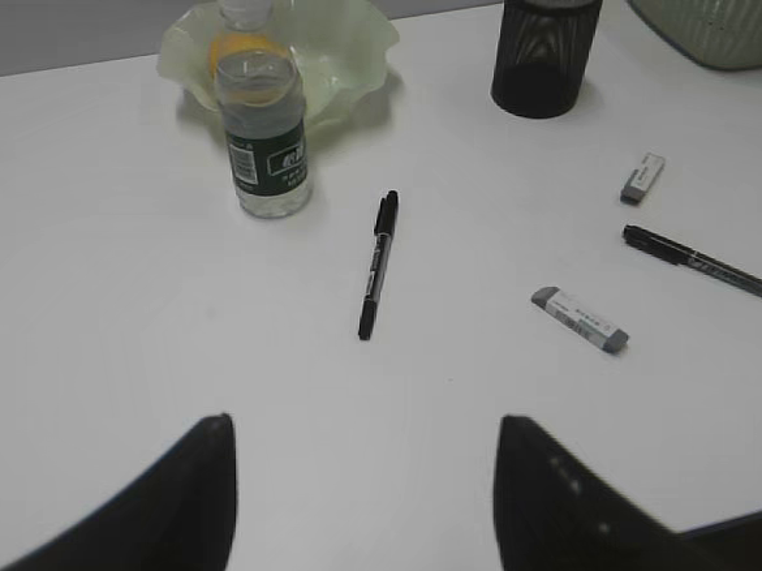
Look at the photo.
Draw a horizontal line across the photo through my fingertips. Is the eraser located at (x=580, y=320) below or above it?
Above.
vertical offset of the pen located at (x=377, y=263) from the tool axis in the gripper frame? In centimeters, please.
Down by 7.0cm.
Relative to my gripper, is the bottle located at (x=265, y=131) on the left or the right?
Left.
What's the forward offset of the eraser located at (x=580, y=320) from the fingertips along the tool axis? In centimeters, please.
Roughly 28.3cm.
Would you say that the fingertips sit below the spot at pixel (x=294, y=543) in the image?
No.
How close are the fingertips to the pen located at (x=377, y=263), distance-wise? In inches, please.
Roughly 13.4in.
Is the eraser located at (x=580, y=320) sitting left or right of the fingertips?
Right.
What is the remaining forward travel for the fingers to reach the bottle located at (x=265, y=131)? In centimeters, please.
Roughly 35.0cm.
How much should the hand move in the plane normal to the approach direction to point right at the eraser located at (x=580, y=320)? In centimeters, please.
Right by 14.5cm and down by 9.2cm.
